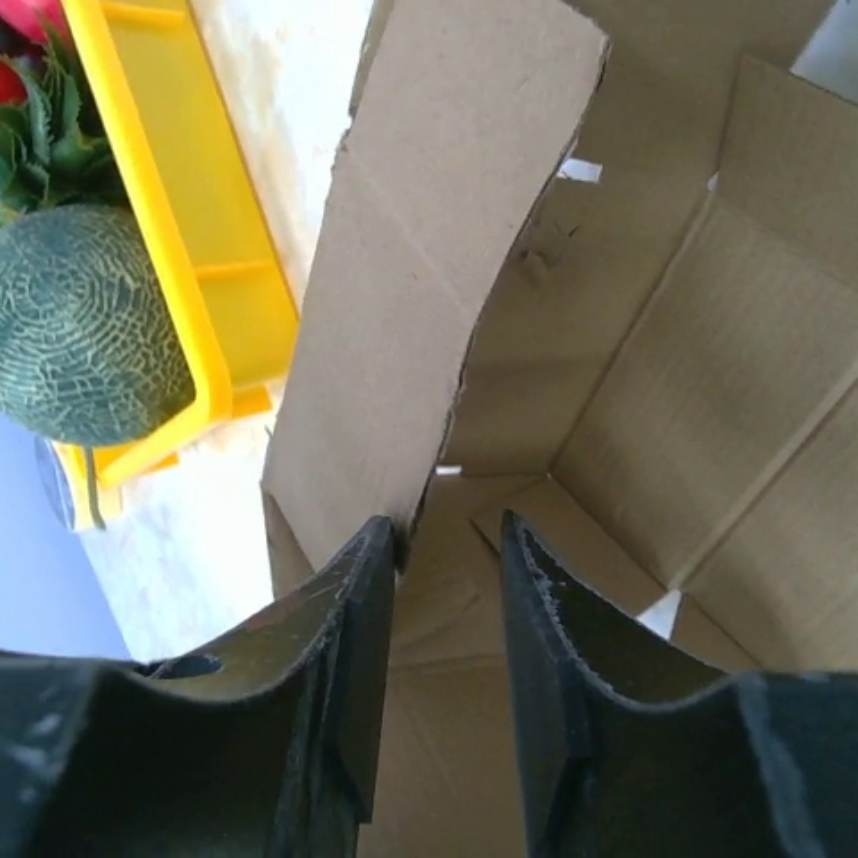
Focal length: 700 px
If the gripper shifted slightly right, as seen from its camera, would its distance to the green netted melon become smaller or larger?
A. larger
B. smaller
A
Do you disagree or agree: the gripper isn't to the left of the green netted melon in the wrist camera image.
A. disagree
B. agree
B
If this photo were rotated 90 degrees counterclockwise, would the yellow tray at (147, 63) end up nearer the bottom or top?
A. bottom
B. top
A
